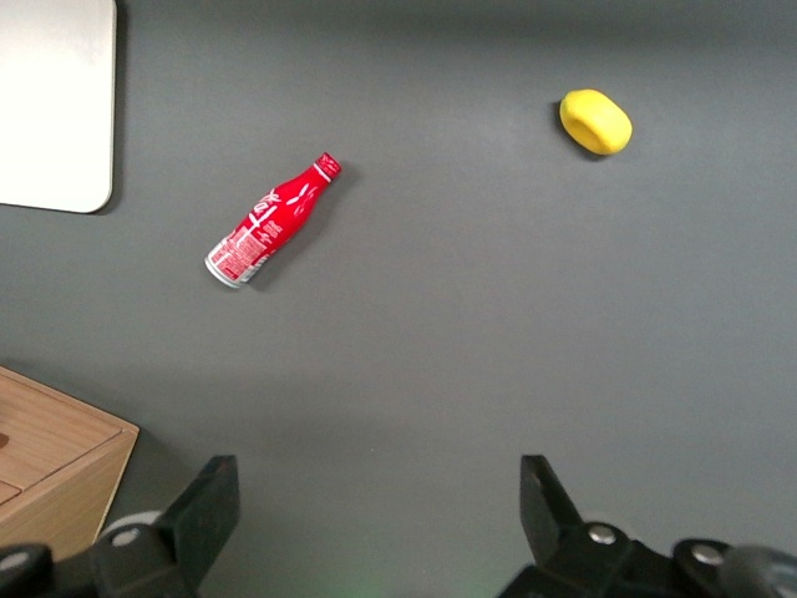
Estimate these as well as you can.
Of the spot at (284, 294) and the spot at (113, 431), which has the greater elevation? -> The spot at (113, 431)
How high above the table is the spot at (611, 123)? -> About 1.6 inches
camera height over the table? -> About 23.0 inches
